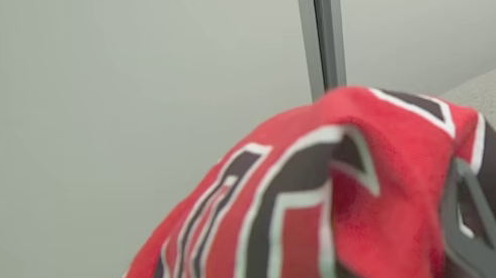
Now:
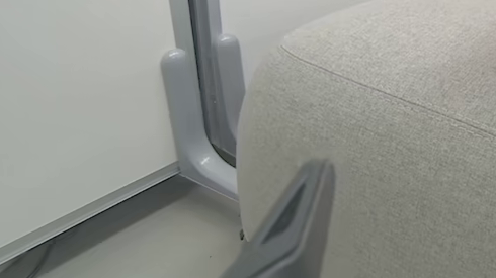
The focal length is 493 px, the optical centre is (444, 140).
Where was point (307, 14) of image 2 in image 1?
[415, 72]
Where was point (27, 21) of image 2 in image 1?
[215, 110]
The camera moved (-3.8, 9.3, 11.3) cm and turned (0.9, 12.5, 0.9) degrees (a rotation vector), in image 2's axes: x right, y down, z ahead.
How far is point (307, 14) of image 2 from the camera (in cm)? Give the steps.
Match in image 1: (415, 72)
Lens distortion: small
With the camera's turn undone = (415, 72) rotated by (-0.9, -12.5, -0.9) degrees = (303, 79)
Parallax in y = 79 - 14 = 65 px
Pixels from centre = 79 - 140 = -61 px
Depth = (focal length · move down - pixels from centre · move ahead) / parallax = (493 · 9.3 - (-61) · 11.3) / 65 = (4584.9 - (-689.3)) / 65 = 5274.2 / 65 = 81.1 cm
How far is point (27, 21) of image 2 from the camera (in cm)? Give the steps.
Match in image 1: (215, 110)
Lens distortion: too large to triangulate
Estimated depth ≈ 47.0 cm
